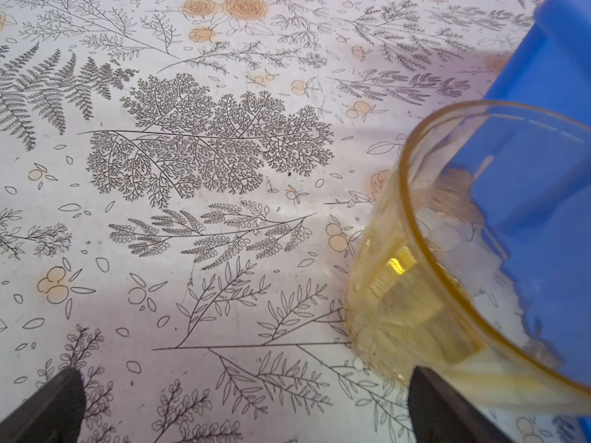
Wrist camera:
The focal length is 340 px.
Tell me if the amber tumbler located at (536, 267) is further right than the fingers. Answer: Yes.
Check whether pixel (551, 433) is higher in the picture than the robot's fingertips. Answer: No.
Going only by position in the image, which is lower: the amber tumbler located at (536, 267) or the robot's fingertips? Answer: The robot's fingertips are lower in the image.
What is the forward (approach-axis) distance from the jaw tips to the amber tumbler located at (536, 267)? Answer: 2.6 in ahead.
